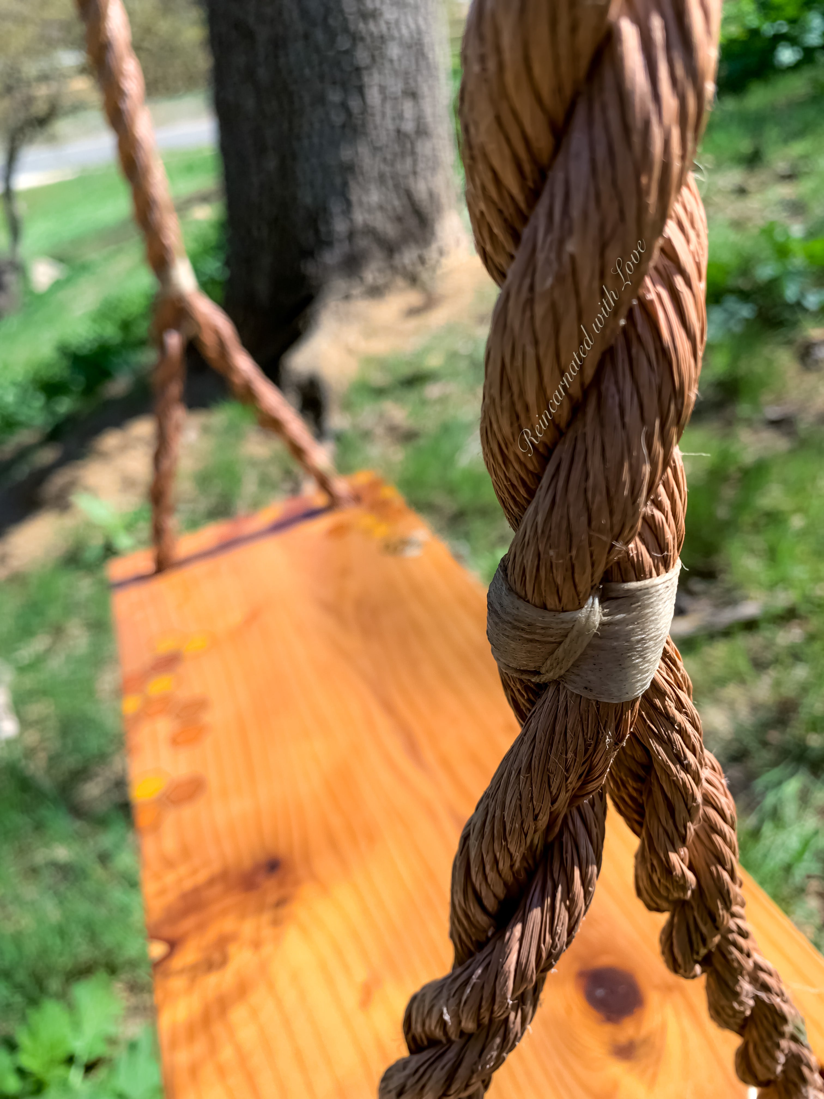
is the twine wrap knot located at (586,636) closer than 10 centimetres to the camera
Nope
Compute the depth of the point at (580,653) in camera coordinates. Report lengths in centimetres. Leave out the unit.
20
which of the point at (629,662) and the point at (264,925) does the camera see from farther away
point at (264,925)
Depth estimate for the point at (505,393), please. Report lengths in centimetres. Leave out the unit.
19
